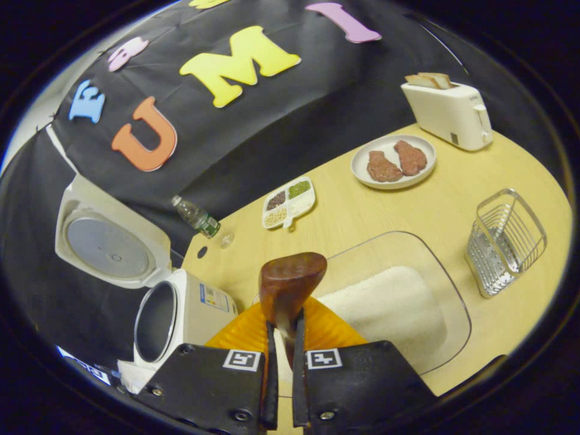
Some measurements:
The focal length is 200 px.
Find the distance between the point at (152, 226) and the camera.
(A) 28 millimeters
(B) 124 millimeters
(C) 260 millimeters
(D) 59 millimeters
(C) 260 millimeters
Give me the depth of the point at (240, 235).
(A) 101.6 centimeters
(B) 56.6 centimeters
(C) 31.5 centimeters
(B) 56.6 centimeters
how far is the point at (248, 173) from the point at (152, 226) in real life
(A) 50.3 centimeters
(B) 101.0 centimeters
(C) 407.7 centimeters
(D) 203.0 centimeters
(A) 50.3 centimeters
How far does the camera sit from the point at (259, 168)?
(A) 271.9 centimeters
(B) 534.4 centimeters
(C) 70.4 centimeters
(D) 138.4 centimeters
(C) 70.4 centimeters
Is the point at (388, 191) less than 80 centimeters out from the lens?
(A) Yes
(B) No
(A) Yes
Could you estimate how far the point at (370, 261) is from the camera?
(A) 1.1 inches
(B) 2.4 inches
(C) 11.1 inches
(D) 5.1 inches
(C) 11.1 inches
